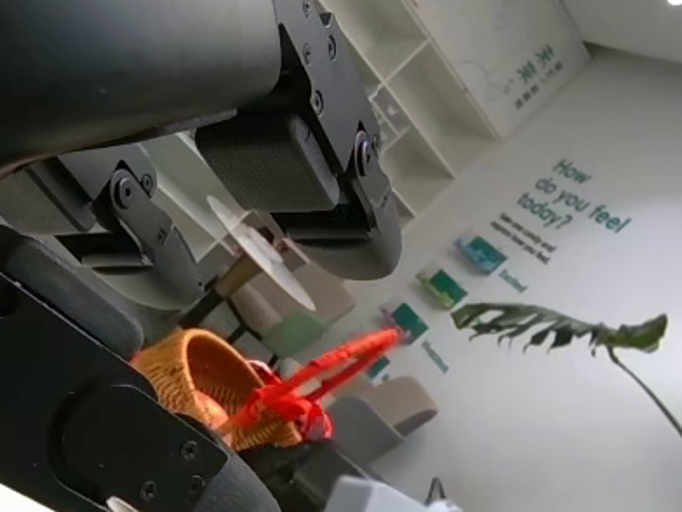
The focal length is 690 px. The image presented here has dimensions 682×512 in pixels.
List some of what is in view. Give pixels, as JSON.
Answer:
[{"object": "basket", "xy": [206, 370]}]

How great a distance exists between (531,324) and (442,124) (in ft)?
8.164

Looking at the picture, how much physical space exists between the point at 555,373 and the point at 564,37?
203.9cm

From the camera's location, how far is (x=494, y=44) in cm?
395.2

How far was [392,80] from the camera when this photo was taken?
4088 millimetres

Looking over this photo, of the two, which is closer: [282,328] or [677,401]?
[677,401]

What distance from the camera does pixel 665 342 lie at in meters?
2.868

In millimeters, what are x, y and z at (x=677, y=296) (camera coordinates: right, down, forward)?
(1373, 171, 2951)

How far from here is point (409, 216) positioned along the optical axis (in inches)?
169.22

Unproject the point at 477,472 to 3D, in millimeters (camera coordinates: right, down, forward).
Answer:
(582, 934, 3002)

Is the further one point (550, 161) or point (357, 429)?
point (550, 161)

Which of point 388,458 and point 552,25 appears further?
point 552,25

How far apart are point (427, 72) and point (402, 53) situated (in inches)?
8.63

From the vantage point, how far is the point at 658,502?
253.1cm

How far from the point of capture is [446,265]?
3.865m

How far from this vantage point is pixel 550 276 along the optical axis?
3.391 meters

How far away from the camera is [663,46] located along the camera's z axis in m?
3.600

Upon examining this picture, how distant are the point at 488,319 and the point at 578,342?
98.2cm
